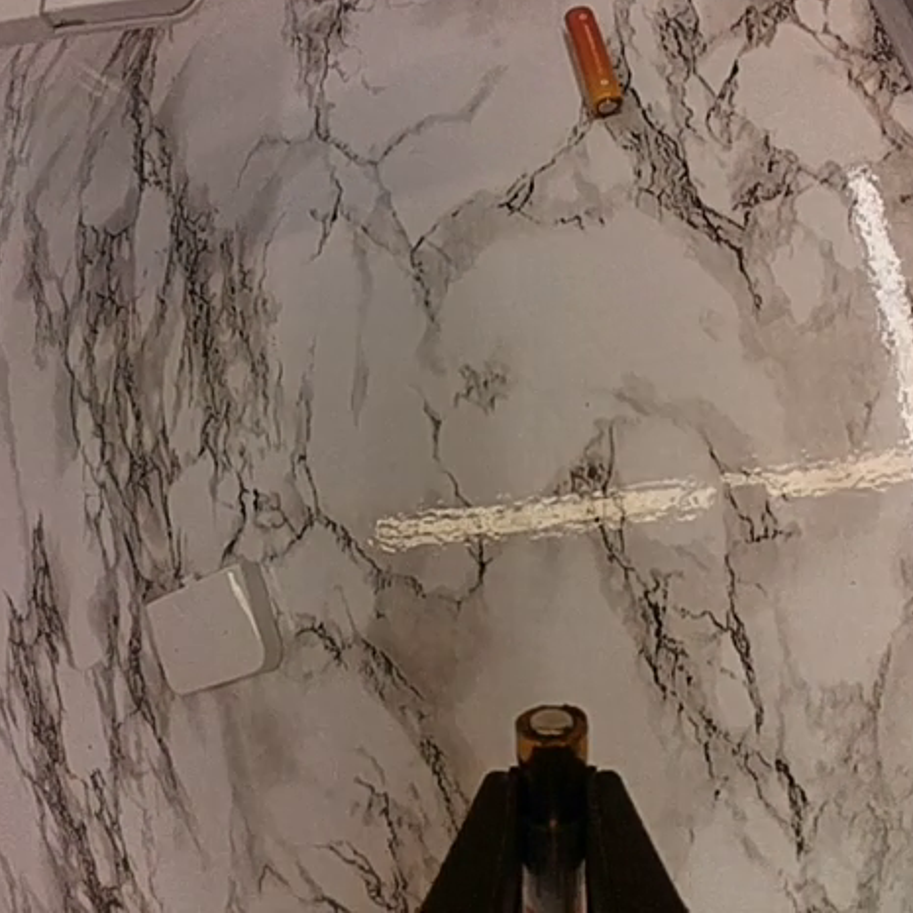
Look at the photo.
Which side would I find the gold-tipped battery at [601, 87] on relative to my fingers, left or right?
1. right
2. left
1. right
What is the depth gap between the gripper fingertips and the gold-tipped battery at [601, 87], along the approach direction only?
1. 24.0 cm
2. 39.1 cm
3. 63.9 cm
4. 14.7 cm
4. 14.7 cm
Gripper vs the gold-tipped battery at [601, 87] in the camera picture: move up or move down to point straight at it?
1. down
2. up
2. up
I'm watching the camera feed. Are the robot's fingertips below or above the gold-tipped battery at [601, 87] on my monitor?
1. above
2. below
2. below
